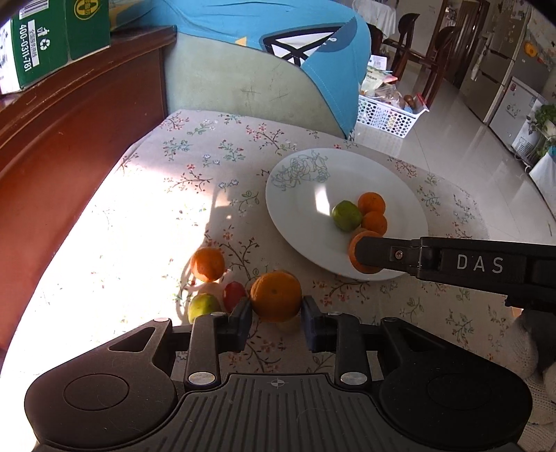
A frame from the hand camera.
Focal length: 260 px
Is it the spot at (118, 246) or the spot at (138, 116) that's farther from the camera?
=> The spot at (138, 116).
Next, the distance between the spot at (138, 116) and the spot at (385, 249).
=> 38 cm.
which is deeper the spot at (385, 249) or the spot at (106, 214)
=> The spot at (106, 214).
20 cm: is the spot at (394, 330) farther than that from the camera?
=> Nope.
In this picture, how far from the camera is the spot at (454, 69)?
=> 292 cm.
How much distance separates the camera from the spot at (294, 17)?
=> 26 cm.
